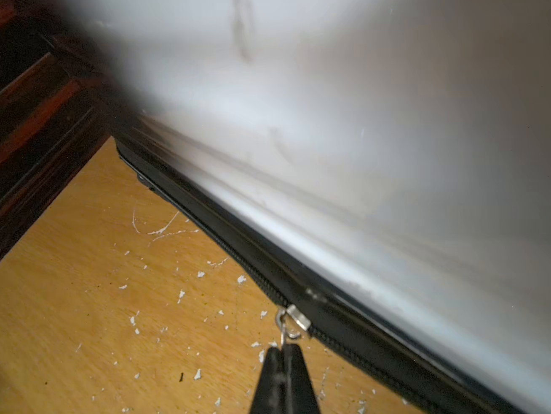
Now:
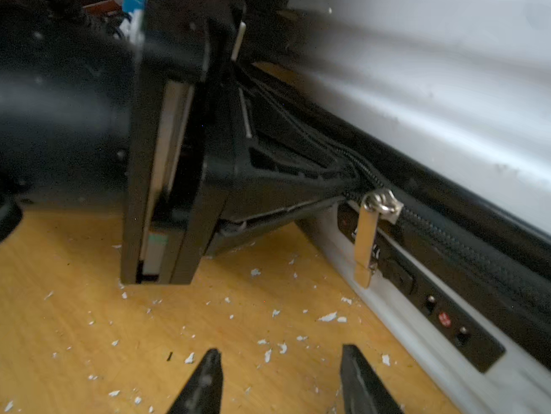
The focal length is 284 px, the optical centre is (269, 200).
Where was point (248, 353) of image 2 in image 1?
[245, 358]
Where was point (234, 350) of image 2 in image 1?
[233, 358]
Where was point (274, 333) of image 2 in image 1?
[264, 333]
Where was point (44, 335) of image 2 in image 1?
[82, 383]
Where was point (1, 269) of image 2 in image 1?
[38, 333]
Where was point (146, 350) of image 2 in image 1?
[162, 375]
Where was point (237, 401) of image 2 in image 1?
[241, 404]
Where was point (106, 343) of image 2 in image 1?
[130, 377]
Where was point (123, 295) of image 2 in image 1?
[136, 331]
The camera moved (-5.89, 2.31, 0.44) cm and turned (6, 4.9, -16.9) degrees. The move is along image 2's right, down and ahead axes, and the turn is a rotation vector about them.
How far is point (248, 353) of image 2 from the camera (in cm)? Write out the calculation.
In image 1: (245, 358)
Lens distortion: small, but non-square pixels can throw off triangulation
Depth ≈ 20.4 cm
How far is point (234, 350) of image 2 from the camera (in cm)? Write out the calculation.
In image 1: (233, 358)
Lens distortion: small, but non-square pixels can throw off triangulation
Depth ≈ 20.6 cm
